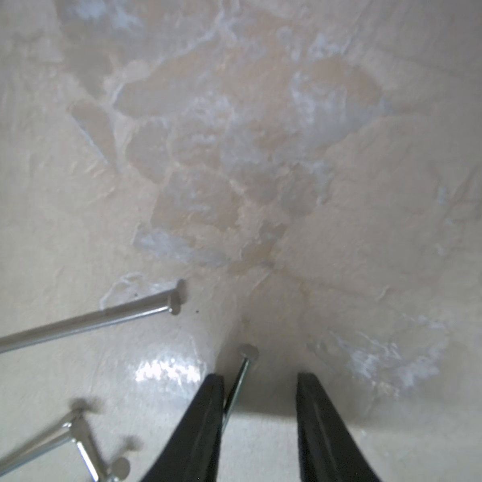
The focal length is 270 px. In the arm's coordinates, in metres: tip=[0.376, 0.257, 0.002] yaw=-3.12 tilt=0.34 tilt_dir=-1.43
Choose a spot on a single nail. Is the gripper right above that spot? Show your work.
Single nail: at (242, 371)
Spot straight below the gripper: (261, 385)
Error right in the image ≈ -0.007 m
Error up in the image ≈ 0.005 m
Image right, in the arm's axes = (cos(yaw), sin(yaw)) = (cos(-3.12), sin(-3.12)) = (-1.000, -0.022)
Image up, in the arm's axes = (-sin(yaw), cos(yaw)) = (0.022, -1.000)
Move = error right × image right + error up × image up = -0.007 × (-1.000, -0.022) + 0.005 × (0.022, -1.000) = (0.007, -0.005) m
Goal = tip + move = (0.376, 0.257) + (0.007, -0.005) = (0.383, 0.252) m
Distance to move = √(0.007² + (-0.005)²) = 0.009 m
Lined up (within 0.02 m)? 0.009 < 0.02, so yes
